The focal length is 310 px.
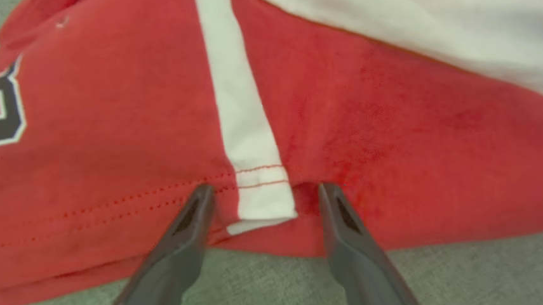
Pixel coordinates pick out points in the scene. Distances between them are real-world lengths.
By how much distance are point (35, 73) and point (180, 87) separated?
0.041 metres

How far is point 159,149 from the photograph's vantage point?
85 millimetres

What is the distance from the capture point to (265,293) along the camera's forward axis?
0.286 ft

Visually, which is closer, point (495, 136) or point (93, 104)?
point (93, 104)

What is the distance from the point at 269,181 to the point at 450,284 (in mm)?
71

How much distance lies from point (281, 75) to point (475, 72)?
62 millimetres

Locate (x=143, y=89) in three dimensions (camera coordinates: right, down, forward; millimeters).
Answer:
(-36, -17, 86)

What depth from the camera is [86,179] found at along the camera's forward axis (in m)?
0.083

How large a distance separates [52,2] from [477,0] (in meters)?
0.142

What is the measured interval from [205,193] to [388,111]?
0.208 feet

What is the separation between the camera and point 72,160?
8.2 centimetres

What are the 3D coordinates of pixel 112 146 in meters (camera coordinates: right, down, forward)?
(-0.043, -0.002, 0.082)

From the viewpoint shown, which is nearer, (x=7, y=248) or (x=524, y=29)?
(x=7, y=248)

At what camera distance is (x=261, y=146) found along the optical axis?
0.090 meters

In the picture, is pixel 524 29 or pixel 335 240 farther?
pixel 524 29

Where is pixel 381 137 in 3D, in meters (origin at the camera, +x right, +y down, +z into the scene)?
(0.035, -0.005, 0.102)

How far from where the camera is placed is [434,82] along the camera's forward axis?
0.101m

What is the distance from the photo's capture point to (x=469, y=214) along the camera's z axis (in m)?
0.096

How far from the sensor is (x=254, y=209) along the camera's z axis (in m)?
0.087

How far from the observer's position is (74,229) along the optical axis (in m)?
0.081
